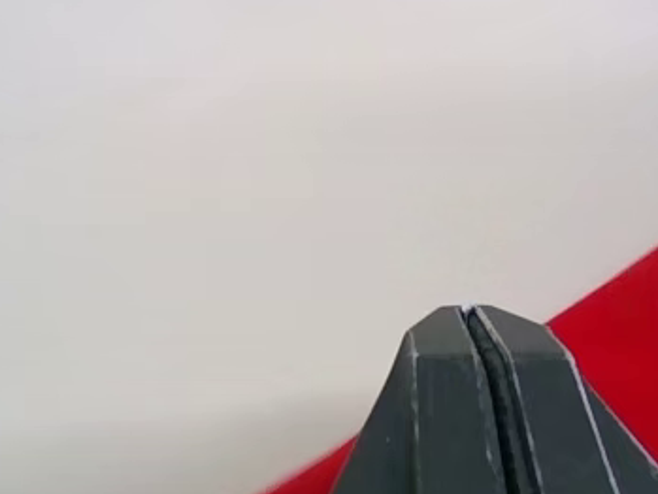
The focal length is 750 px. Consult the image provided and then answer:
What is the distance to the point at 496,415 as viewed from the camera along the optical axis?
0.068 m

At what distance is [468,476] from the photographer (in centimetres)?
6.1

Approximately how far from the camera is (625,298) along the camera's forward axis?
0.521 ft

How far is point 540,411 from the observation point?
0.066 m

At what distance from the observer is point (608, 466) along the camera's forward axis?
6.2 cm

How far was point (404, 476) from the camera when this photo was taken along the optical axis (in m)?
0.062

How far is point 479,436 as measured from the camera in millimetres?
64

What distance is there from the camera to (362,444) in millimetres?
67

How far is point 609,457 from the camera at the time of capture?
63mm
